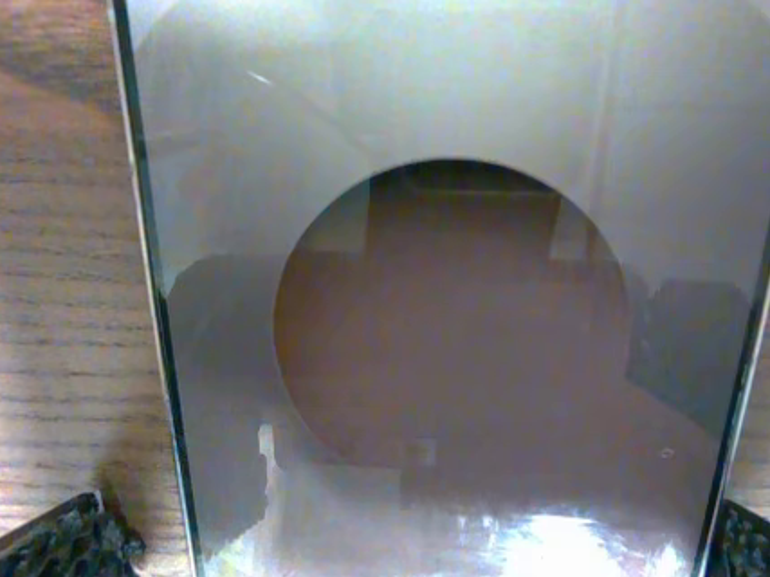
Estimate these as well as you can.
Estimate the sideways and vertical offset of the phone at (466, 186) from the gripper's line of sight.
Right 0.6 centimeters; up 5.6 centimeters.

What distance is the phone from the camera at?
7.2 centimeters.

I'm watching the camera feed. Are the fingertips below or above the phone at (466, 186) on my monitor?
Below.

